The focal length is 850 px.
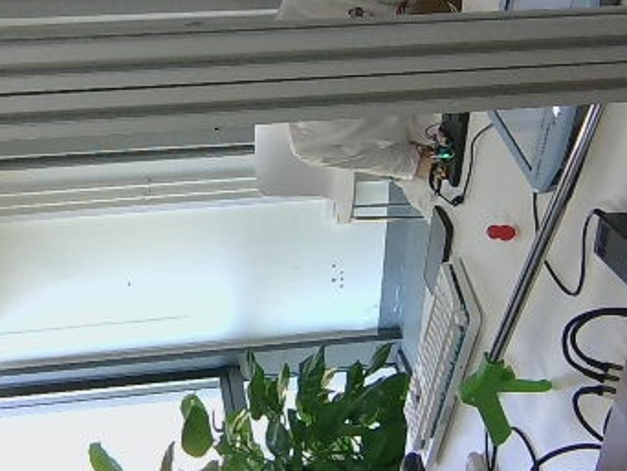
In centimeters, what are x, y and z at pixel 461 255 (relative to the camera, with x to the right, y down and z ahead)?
(23.3, 3.1, 136.5)

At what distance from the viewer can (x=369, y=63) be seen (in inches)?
21.37

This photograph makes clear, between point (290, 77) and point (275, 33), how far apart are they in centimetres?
2.9

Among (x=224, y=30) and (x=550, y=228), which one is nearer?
(x=224, y=30)

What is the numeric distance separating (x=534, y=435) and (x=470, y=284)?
279 mm

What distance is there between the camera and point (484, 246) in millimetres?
1258

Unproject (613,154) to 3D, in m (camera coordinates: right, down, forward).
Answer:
(0.307, -0.083, 0.884)

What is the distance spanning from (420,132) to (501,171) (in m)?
0.483

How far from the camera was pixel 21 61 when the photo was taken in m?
0.499

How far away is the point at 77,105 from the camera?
519mm

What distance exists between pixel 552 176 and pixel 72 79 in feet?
2.086

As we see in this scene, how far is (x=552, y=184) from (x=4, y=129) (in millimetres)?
679

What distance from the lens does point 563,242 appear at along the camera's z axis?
1001 mm

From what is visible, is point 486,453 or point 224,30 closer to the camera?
point 224,30

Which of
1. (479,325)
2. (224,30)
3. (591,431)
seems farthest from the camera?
(479,325)

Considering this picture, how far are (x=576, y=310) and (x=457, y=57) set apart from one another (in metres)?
0.523

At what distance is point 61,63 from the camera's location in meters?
0.507

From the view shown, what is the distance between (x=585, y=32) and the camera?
1.845ft

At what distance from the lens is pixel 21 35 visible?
50.4 centimetres

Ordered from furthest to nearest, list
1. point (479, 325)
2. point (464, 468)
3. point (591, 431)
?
point (464, 468) > point (479, 325) > point (591, 431)

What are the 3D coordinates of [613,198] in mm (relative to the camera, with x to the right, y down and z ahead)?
(309, -38, 893)

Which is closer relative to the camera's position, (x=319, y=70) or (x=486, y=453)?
(x=319, y=70)

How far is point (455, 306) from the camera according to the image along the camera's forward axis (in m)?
1.354
